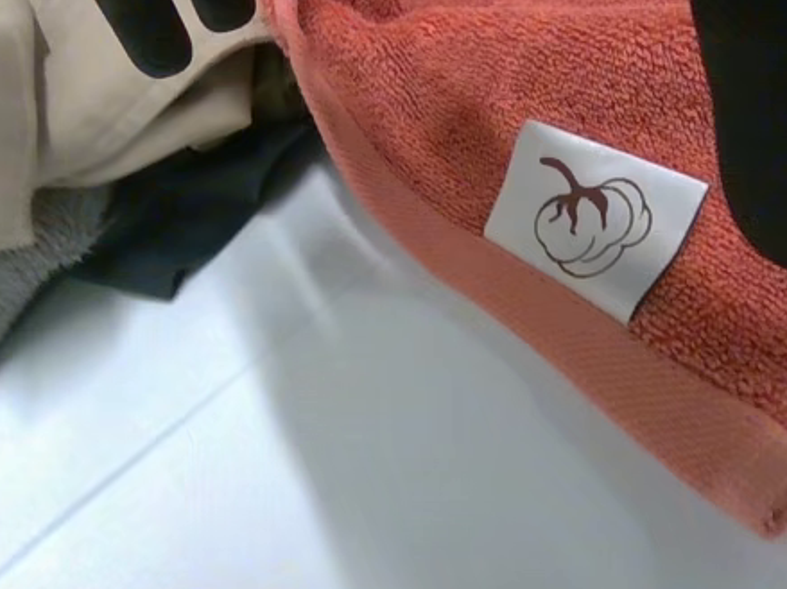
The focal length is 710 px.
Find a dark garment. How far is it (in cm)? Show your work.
Location: (176, 212)
Opposite edges: (102, 284), (261, 125)
Size in the image = sqrt((261 - 102)**2 + (284 - 125)**2) = 225 px
Physical size ~ 8.3 cm
Depth = focal length * physical size / size in the image = 710 * 8.3 / 225 = 26.2 cm
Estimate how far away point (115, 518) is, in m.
0.191
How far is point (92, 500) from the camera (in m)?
0.198
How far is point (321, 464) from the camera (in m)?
0.175
